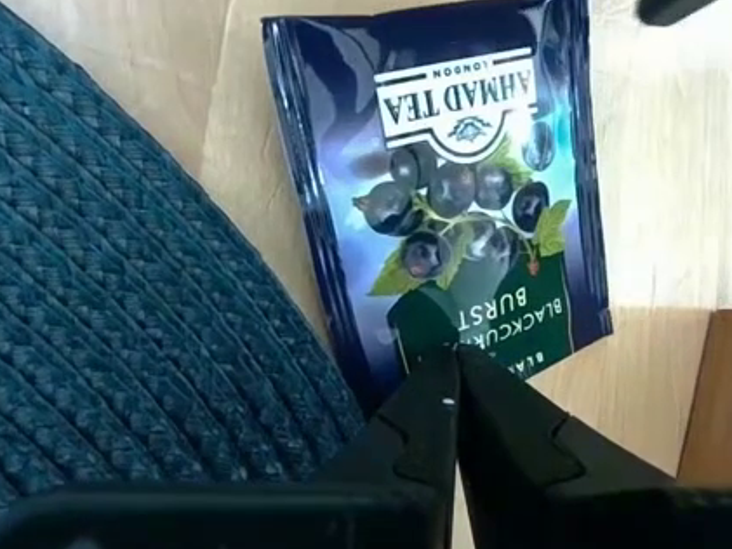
distance camera the dark blackcurrant tea sachet at (444, 176)
(Unit: m) No need to be exact.
Answer: 0.10 meters
the depth at the round blue mat at (32, 289)? (Unit: m) No need to be exact.
Answer: 0.08 meters
What's the depth to the point at (433, 152)? (Unit: m) No need to be exact.
Answer: 0.10 meters
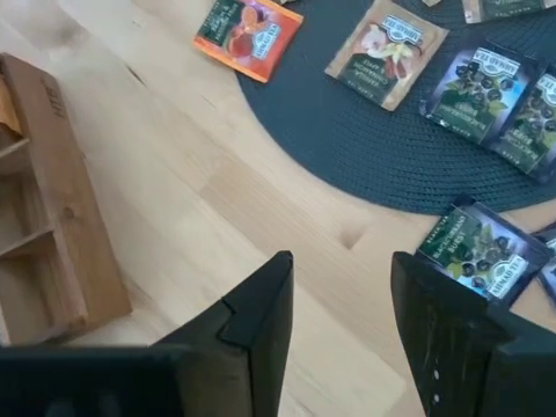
distance camera the mat at (326, 141)
(Unit: m) No need to be exact.
Answer: 0.30 meters
the depth at the point at (526, 312)? (Unit: m) No need to be exact.
Answer: 0.25 meters
What's the depth to the point at (535, 124)? (Unit: m) No need to be exact.
Answer: 0.26 meters
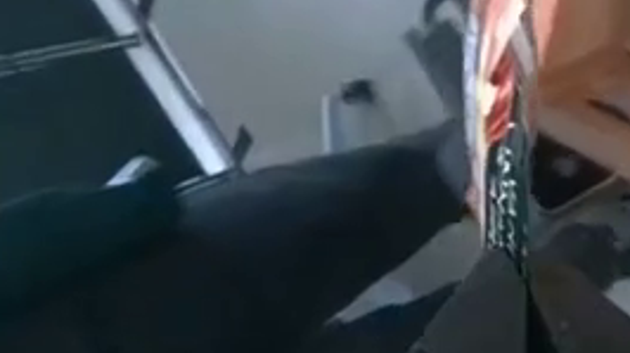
distance camera the point at (15, 3)
(Unit: m) No need to be exact.
Answer: 2.36 meters
the depth at the point at (304, 103)? (Unit: m) No need to be exact.
Answer: 1.82 meters
What's the depth to the point at (339, 143)? (Unit: m) No need to be exact.
Answer: 1.73 meters
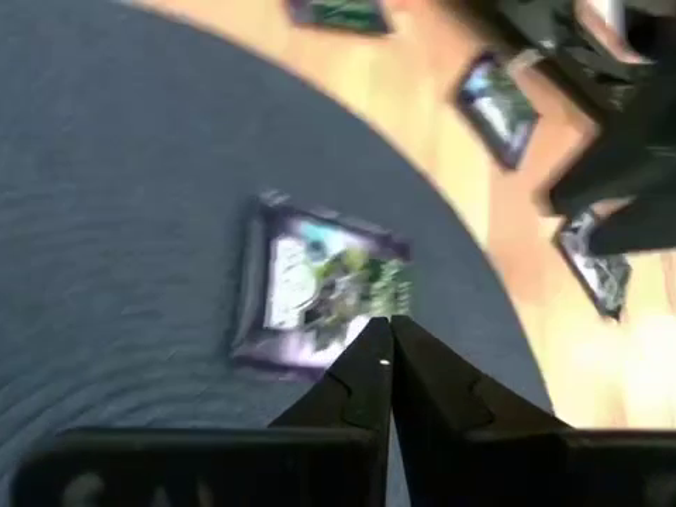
distance camera the point at (527, 113)
(Unit: m) No need to be exact.
Answer: 0.31 meters
the depth at the sachet at (317, 282)? (Unit: m) No need to be exact.
Answer: 0.18 meters
What's the depth to the point at (188, 33)? (Unit: m) No need to be exact.
Answer: 0.18 meters
